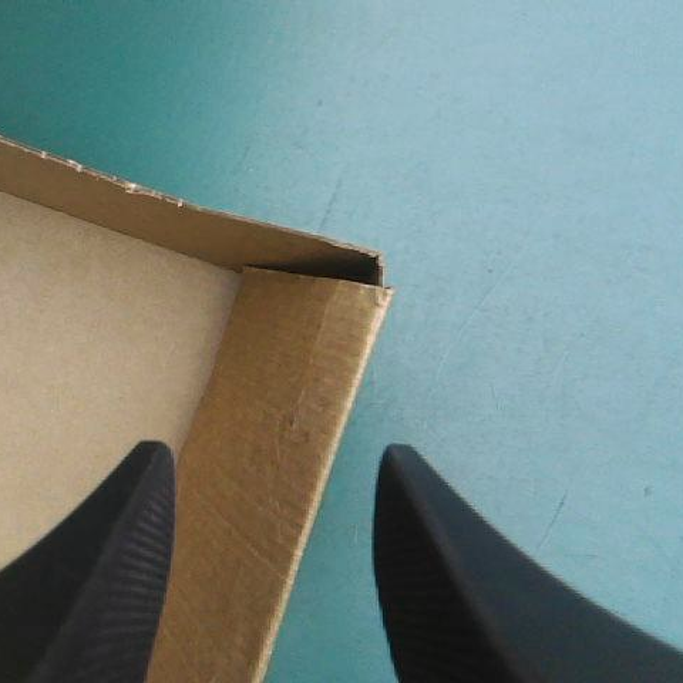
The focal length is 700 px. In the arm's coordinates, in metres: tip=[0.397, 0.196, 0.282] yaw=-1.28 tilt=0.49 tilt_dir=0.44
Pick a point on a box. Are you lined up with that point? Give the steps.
Box: pixel (29, 313)
Spot straight below the gripper: (292, 451)
Offset right in the picture ≈ -0.123 m
Offset up in the picture ≈ 0.053 m
Picture right, in the arm's axes = (cos(yaw), sin(yaw)) = (cos(-1.28), sin(-1.28)) = (0.287, -0.958)
Picture up, in the arm's axes = (-sin(yaw), cos(yaw)) = (0.958, 0.287)
Move = offset right × picture right + offset up × picture up = -0.123 × (0.287, -0.958) + 0.053 × (0.958, 0.287) = (0.015, 0.133) m
Goal = tip + move = (0.397, 0.196) + (0.015, 0.133) = (0.412, 0.329) m
Distance to move = √(0.015² + 0.133²) = 0.134 m
Lined up (within 0.02 m)? 0.134 ≥ 0.02, so no
